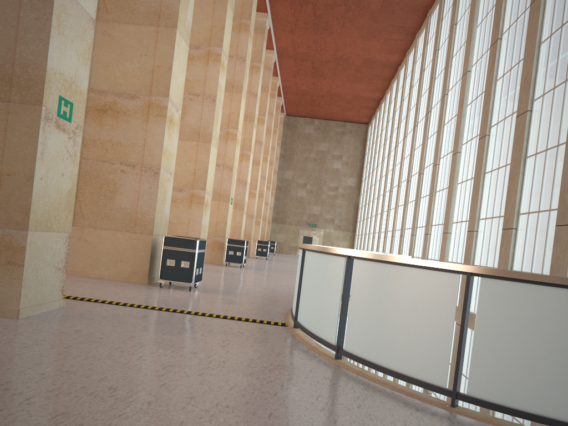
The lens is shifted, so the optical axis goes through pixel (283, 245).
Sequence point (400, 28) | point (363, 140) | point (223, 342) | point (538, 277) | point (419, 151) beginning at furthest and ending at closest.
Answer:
point (363, 140) > point (400, 28) > point (419, 151) > point (223, 342) > point (538, 277)

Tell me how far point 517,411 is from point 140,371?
4.45 metres

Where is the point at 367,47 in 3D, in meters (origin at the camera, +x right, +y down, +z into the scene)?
(6.47, -15.29, 38.07)

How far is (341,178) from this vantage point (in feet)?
202

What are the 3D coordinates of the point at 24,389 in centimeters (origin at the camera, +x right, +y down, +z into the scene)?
(-263, 146, 497)

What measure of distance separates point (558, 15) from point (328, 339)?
11.7 m

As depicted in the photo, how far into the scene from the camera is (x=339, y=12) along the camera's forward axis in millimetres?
32809

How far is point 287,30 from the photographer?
36.7 metres

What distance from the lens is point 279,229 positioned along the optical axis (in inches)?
2437

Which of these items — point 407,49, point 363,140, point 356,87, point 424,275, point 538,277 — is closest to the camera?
point 538,277

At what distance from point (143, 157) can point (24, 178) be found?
22.2 feet

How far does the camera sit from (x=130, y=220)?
48.3ft

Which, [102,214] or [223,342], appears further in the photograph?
[102,214]

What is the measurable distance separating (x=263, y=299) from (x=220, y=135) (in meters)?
15.8

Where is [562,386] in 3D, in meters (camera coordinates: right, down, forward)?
(3.04, 1.55, 5.37)

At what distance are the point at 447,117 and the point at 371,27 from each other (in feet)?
45.8

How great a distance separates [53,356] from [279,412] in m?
3.06

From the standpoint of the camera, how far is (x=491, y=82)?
18.0 m

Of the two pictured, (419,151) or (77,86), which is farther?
(419,151)

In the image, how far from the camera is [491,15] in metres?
19.2

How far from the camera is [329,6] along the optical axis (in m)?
32.1

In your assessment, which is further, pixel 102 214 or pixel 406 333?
pixel 102 214

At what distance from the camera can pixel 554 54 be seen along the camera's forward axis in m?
13.5
